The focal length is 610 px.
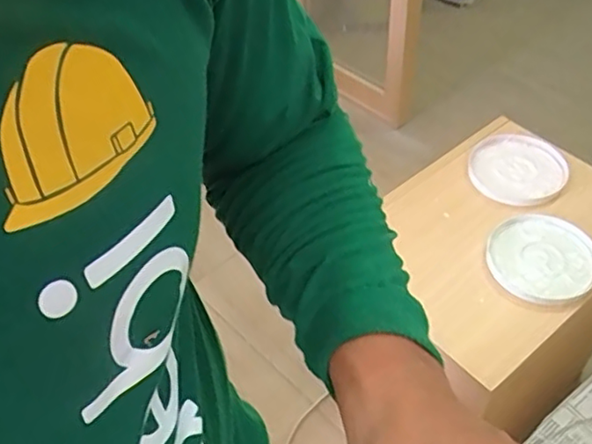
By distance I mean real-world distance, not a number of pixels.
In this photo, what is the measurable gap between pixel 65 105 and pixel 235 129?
13.8 cm

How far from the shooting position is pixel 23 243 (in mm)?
191

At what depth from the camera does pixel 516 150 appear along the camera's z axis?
1192mm

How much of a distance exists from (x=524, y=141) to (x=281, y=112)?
0.976m

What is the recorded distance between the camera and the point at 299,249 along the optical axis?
0.331 m

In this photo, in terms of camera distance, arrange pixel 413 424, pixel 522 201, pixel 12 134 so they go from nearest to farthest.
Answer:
1. pixel 12 134
2. pixel 413 424
3. pixel 522 201

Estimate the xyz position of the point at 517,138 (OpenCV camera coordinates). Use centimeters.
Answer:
(43.9, -16.6, 121.9)

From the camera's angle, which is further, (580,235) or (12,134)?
(580,235)

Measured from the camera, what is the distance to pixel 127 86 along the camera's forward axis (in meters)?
0.212

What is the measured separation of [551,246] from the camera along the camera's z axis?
1.020m

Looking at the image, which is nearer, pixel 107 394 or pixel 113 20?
pixel 113 20

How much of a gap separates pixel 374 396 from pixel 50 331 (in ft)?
0.427

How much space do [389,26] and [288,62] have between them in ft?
5.574

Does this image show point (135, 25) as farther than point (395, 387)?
No

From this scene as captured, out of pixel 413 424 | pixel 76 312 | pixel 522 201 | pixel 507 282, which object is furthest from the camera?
pixel 522 201

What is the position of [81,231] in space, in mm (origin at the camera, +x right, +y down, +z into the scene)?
(-72, 3, 206)

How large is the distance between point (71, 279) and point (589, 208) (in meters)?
1.130

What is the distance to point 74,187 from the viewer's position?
0.200 m

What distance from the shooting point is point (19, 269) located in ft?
0.633

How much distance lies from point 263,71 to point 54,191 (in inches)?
6.07

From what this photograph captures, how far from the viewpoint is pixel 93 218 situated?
20.9 centimetres

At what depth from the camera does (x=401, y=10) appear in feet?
6.082

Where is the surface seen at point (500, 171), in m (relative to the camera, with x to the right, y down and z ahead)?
(0.384, -0.096, 1.152)
